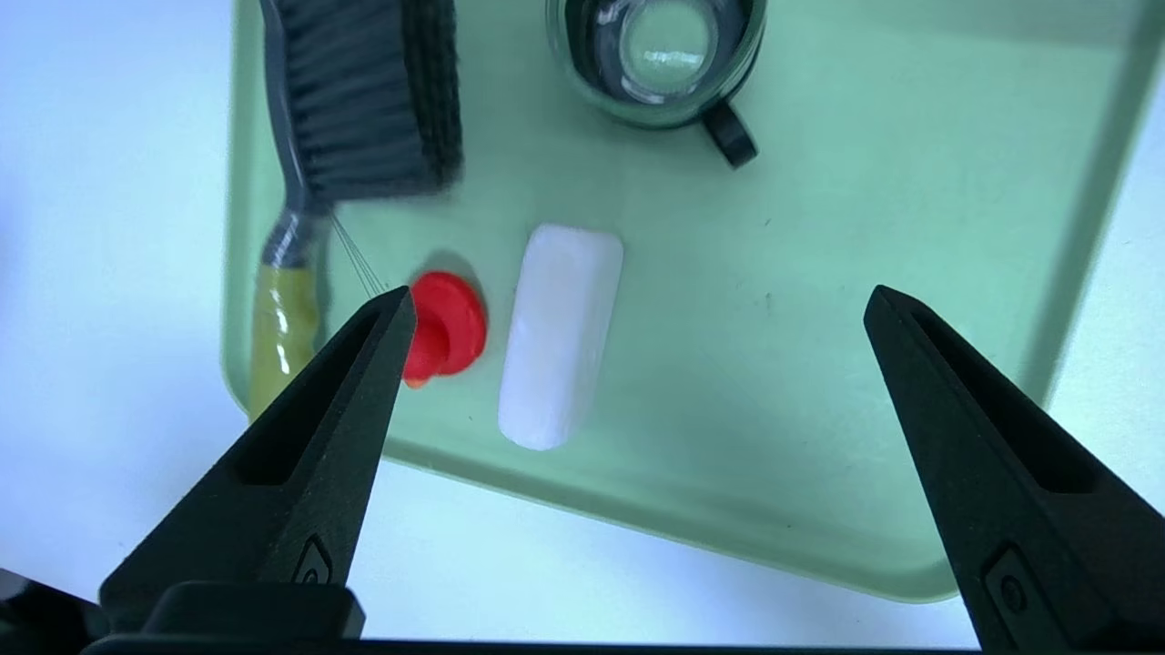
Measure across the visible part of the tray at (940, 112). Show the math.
Real size ≈ 26.5 cm
Opposite edges: (466, 147), (1072, 313)
Size in the image = √((1072 − 466)² + (313 − 147)²) = 628 px
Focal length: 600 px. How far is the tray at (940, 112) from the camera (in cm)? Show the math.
Distance = focal length × real size / size in the image = 600 × 26.5 / 628 = 25.3 cm
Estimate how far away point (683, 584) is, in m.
0.284
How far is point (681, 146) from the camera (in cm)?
25.9
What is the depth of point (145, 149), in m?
0.331
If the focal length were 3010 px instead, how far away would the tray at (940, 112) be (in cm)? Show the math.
Distance = focal length × real size / size in the image = 3010 × 26.5 / 628 = 127.0 cm
